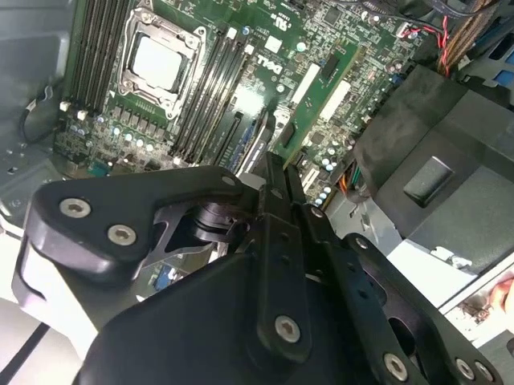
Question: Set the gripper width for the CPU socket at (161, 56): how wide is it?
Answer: approx. 8 centimetres

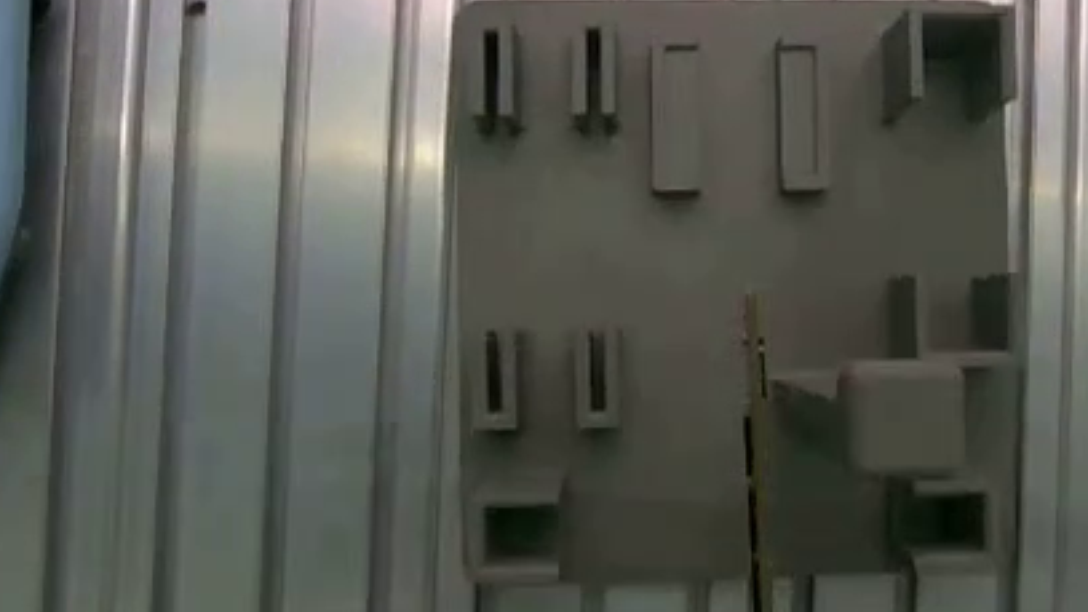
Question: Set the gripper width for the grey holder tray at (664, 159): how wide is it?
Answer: approx. 20 centimetres

